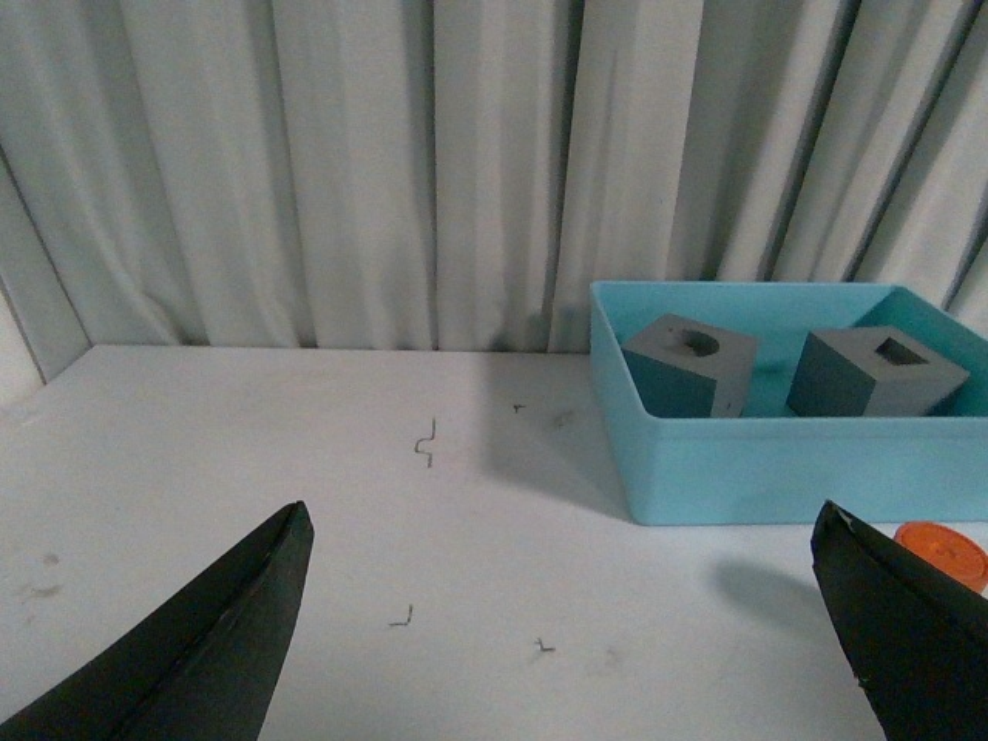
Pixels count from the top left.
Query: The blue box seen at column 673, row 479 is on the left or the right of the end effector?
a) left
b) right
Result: b
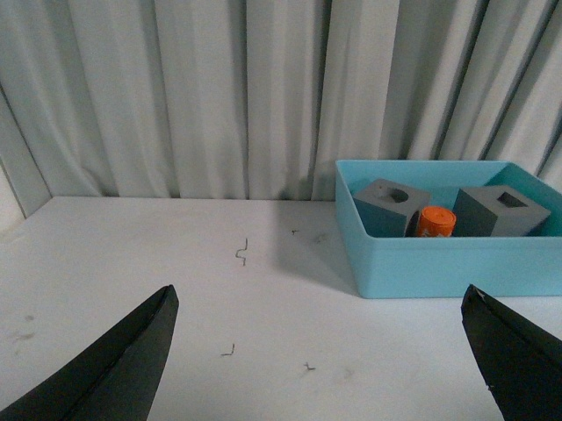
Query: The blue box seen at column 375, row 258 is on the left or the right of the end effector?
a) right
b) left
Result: a
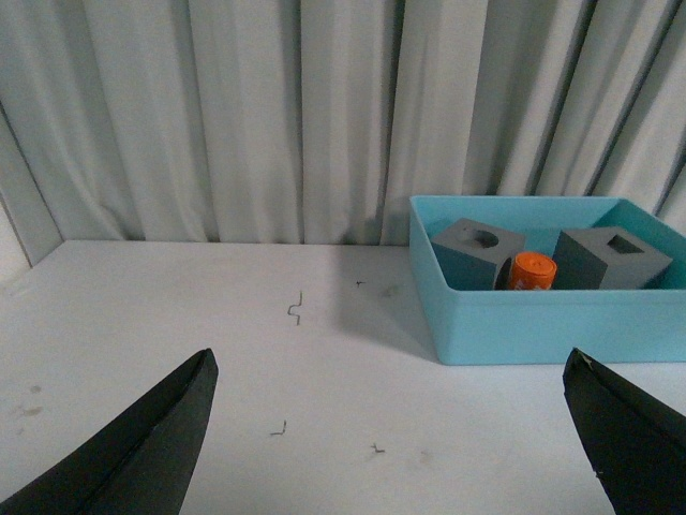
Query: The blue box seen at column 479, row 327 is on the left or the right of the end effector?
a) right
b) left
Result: a
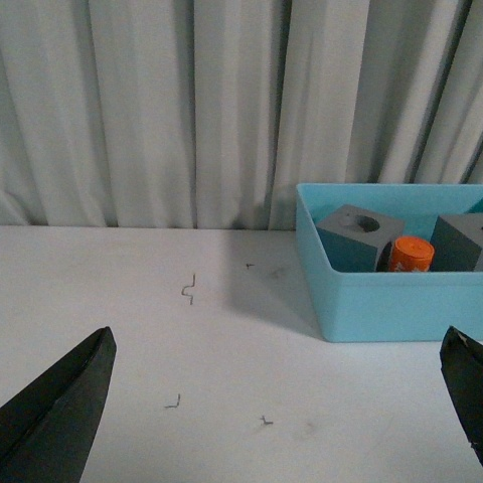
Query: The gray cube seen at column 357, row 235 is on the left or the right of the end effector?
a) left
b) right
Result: b
